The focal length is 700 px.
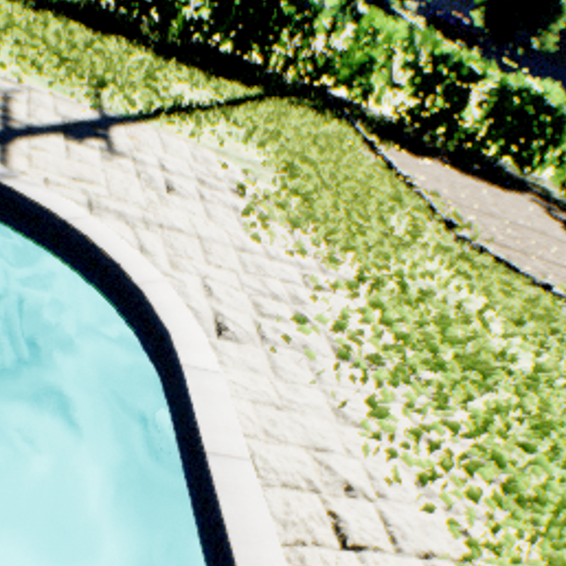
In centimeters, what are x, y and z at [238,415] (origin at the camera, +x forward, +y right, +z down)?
(454, -31, 89)

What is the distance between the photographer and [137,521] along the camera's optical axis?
4871 mm

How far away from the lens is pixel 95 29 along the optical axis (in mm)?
11764

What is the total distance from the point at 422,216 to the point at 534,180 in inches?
340

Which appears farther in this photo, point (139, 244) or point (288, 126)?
point (288, 126)

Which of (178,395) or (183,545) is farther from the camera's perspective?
(178,395)

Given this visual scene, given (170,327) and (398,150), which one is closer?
(170,327)

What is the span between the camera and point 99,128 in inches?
316

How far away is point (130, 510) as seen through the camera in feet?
16.6

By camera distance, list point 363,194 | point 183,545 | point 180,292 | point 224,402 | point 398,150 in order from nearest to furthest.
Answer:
point 183,545 → point 224,402 → point 180,292 → point 363,194 → point 398,150

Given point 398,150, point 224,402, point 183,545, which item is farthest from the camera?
point 398,150

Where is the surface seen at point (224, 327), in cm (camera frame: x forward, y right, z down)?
(546, -47, 37)

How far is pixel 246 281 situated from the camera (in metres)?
6.34

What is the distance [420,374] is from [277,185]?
375cm

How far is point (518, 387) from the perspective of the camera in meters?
7.01

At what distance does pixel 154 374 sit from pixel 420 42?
37.8 feet

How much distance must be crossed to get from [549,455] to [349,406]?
1760 millimetres

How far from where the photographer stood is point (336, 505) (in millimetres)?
4218

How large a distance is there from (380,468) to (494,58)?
5792cm

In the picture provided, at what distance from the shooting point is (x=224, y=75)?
1300cm

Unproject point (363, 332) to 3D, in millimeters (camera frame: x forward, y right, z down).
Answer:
(6434, 677, 479)

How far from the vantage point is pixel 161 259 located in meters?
5.95

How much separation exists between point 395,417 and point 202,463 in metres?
1.81
